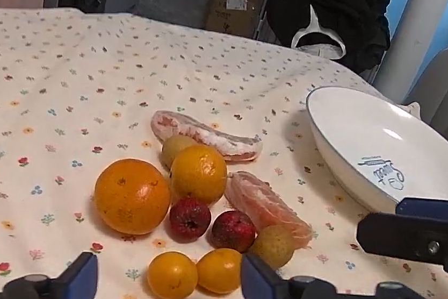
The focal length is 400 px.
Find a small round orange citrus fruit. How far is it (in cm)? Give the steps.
Pixel: (131, 193)
Endpoints: (104, 169), (159, 224)
Apparent size = sqrt((159 - 104)^2 + (224 - 169)^2) = 78 px
Actual size ≈ 4.3 cm
Distance = focal length * actual size / apparent size = 400 * 4.3 / 78 = 22.1 cm
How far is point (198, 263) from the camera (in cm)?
21.0
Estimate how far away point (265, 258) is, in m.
0.22
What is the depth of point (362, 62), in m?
1.15
